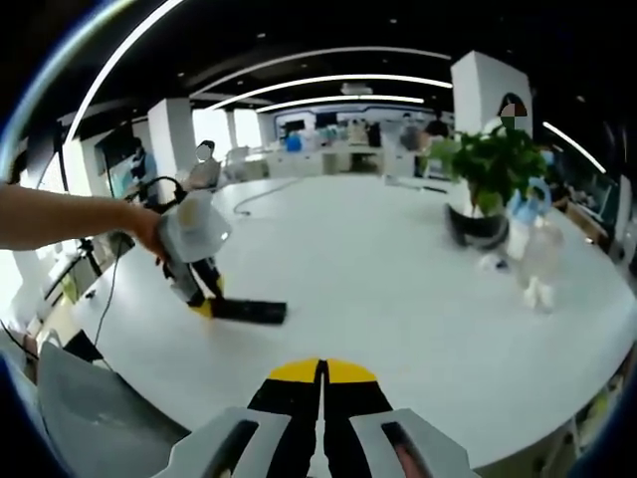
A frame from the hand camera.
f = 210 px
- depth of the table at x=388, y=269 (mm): 378
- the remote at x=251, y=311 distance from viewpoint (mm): 301
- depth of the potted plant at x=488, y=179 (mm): 354
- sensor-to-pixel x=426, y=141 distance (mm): 2400
